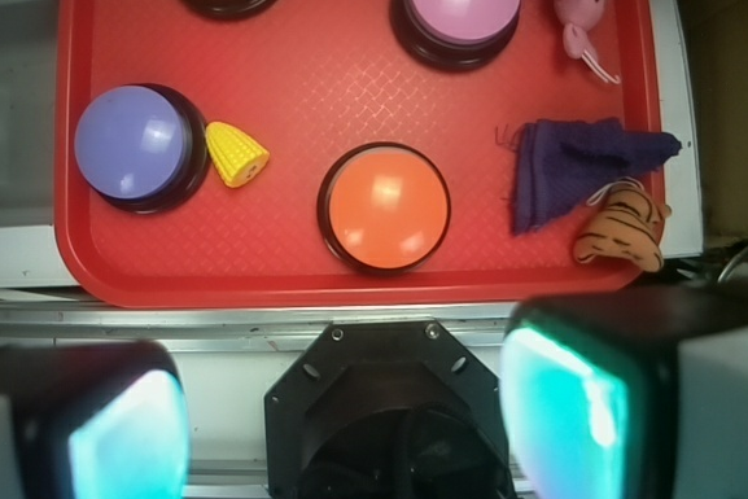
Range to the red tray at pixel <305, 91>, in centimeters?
29.2 cm
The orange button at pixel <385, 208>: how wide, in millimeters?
81 mm
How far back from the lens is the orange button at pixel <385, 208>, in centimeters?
25.4 cm
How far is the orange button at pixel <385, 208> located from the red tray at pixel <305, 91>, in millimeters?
103 mm
